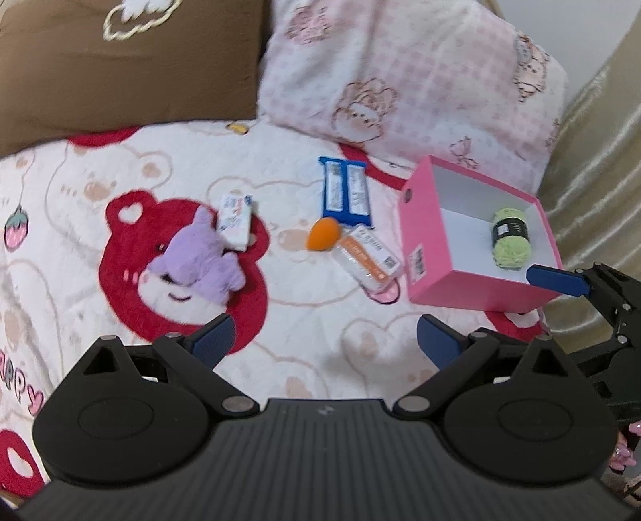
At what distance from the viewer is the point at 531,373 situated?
6.0 centimetres

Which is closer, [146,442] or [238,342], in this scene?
[146,442]

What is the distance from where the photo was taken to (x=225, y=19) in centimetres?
32.8

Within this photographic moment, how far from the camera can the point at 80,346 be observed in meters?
0.249

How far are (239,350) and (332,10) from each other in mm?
492

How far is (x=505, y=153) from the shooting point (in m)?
0.487

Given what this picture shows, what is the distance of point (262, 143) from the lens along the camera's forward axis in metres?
0.467

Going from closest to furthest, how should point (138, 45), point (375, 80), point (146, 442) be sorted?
point (146, 442), point (138, 45), point (375, 80)

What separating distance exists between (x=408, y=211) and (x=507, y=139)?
0.917 ft

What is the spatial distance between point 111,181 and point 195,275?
222 millimetres

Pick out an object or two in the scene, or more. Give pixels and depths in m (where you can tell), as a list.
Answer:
- green yarn ball [511,239]: 0.458 m
- orange egg-shaped sponge [323,235]: 0.400 m
- blue twin-pack [347,192]: 0.450 m
- purple plush [200,257]: 0.319 m
- shiny beige curtain [601,132]
- orange-and-white pack [369,257]: 0.398 m

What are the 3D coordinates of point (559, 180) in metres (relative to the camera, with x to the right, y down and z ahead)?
(0.738, -0.235, 0.682)

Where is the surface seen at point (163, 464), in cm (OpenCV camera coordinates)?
(-2.8, 3.7, 3.9)

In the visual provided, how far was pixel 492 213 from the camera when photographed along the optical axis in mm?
517

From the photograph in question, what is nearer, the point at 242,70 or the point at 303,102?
the point at 242,70

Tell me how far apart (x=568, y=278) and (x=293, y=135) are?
467 mm

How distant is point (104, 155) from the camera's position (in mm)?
368

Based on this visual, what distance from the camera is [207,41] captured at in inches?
13.51
